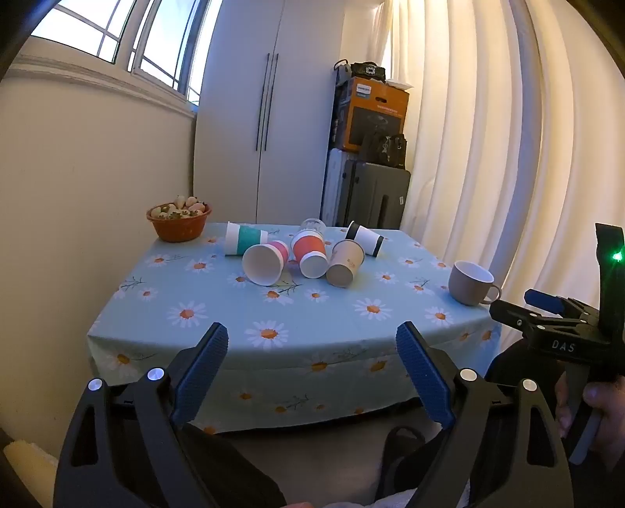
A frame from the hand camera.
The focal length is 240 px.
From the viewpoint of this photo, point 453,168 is 105.6 centimetres away.
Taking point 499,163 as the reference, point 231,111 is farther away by 64.2 centimetres.
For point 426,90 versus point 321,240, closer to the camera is point 321,240.
